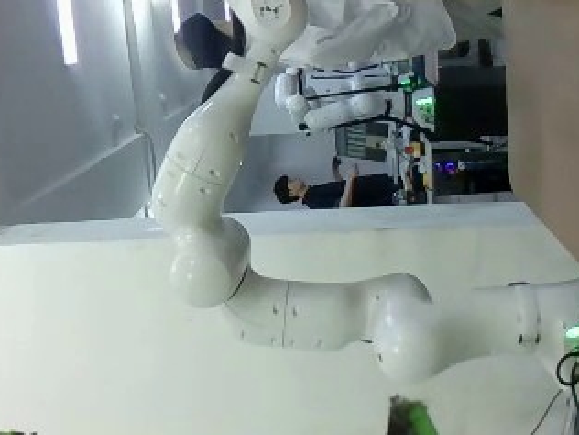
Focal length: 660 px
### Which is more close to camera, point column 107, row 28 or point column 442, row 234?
point column 442, row 234

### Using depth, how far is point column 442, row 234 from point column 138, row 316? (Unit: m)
1.02 m

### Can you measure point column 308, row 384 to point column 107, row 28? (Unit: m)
2.64 m

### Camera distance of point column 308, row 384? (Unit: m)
2.18 m

